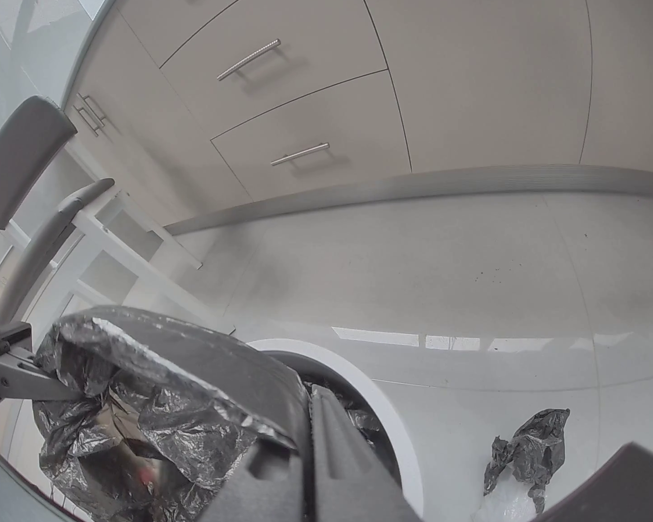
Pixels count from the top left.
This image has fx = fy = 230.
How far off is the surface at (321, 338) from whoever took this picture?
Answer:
44.7 cm
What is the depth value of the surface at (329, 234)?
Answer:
63.5 cm
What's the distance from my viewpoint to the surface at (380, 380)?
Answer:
35.8 cm
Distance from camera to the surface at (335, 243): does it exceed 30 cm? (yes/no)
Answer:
Yes
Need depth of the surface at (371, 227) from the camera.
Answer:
59.1 cm
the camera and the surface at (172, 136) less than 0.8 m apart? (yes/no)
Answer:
Yes
